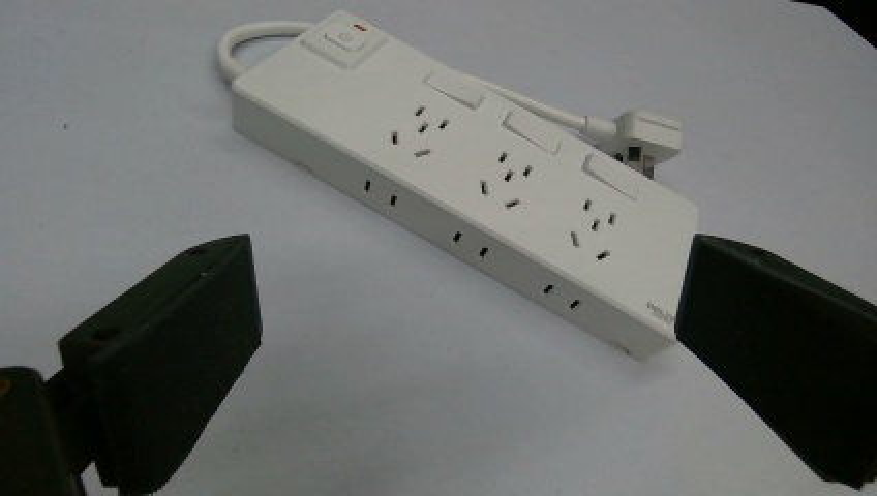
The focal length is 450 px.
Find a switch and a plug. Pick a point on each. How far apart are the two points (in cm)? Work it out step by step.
Switch: pixel (464, 91), depth ≈ 22.0 cm
Plug: pixel (644, 143), depth ≈ 23.9 cm
Difference across the image ≈ 9.9 cm
Depth difference = 23.9 - 22.0 = 1.9 cm
Distance = sqrt(difference across the image^2 + depth difference^2) = sqrt(9.9^2 + 1.9^2) = 10.1 cm
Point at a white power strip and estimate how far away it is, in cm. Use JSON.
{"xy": [522, 201], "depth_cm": 19.3}
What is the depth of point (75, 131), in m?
0.180
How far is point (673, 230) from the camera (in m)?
0.210
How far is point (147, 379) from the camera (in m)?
0.062
